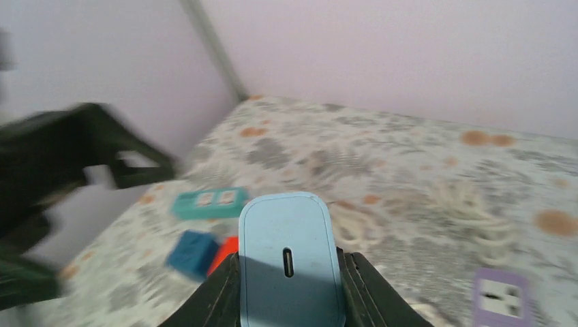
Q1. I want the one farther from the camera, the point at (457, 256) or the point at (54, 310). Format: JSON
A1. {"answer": "point at (54, 310)"}

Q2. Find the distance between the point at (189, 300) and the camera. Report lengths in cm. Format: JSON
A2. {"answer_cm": 6.5}

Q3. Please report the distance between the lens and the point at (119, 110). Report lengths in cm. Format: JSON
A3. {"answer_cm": 67.8}

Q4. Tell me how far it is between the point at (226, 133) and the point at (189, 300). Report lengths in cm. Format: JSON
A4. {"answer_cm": 73.9}

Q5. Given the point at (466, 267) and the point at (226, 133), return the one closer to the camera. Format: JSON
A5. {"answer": "point at (466, 267)"}

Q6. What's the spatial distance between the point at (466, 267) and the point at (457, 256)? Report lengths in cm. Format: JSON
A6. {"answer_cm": 1.6}

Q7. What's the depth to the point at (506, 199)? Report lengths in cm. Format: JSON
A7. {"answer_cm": 40.7}

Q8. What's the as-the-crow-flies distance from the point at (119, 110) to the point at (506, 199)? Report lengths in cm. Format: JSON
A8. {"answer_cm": 77.3}

